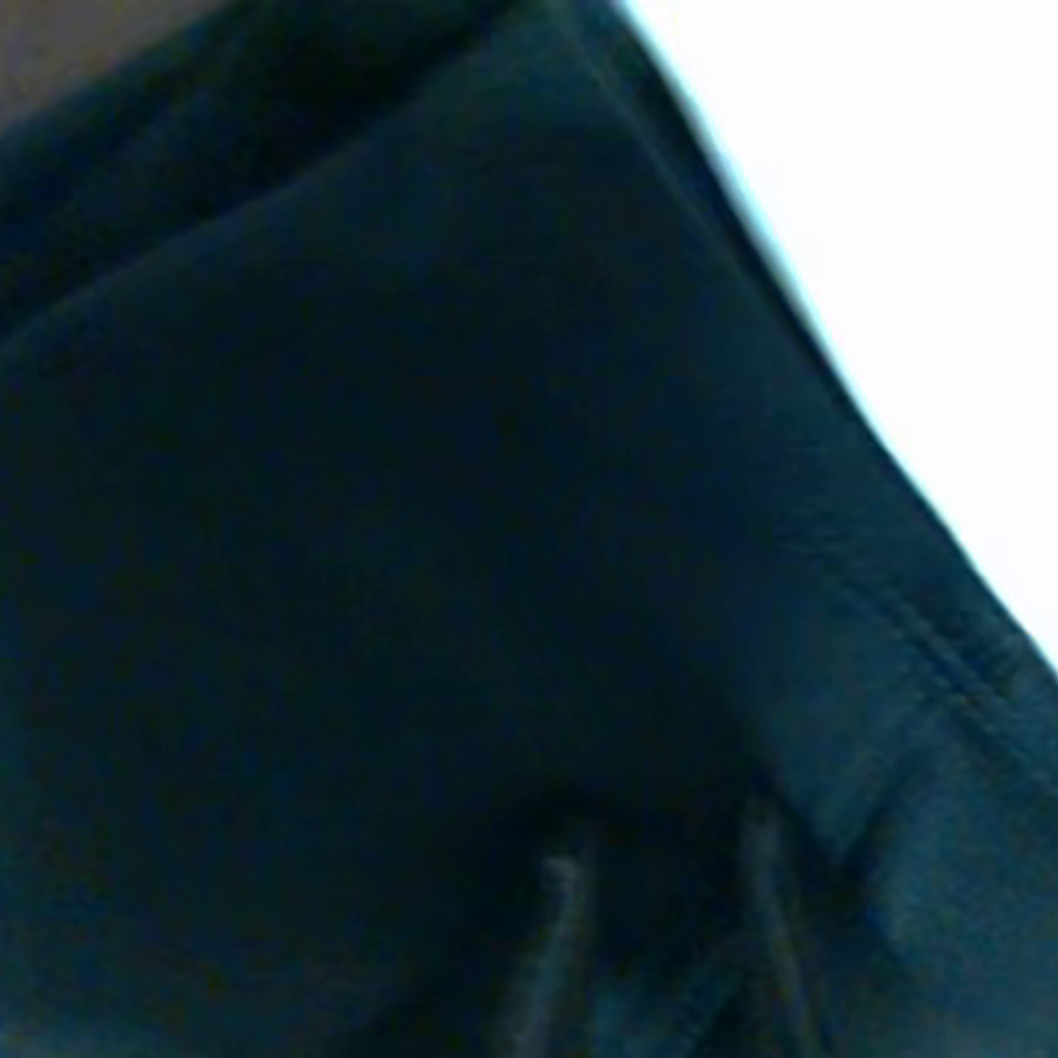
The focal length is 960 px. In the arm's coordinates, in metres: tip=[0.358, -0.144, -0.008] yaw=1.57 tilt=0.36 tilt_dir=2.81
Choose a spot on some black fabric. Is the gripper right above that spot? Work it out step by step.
Black fabric: pixel (357, 577)
Where the gripper would land: (661, 849)
Gap right in the image ≈ -0.030 m
Gap up in the image ≈ 0.029 m
Image right, in the arm's axes = (cos(yaw), sin(yaw)) = (cos(1.57), sin(1.57)) = (0.001, 1.000)
Image up, in the arm's axes = (-sin(yaw), cos(yaw)) = (-1.000, 0.001)
Move = gap right · image right + gap up · image up = -0.030 · (0.001, 1.000) + 0.029 · (-1.000, 0.001) = (-0.029, -0.030) m
Target = tip + move = (0.358, -0.144) + (-0.029, -0.030) = (0.329, -0.174) m
Distance to move = √((-0.029)² + (-0.030)²) = 0.042 m
Lined up (within 0.02 m)? 0.042 ≥ 0.02, so no
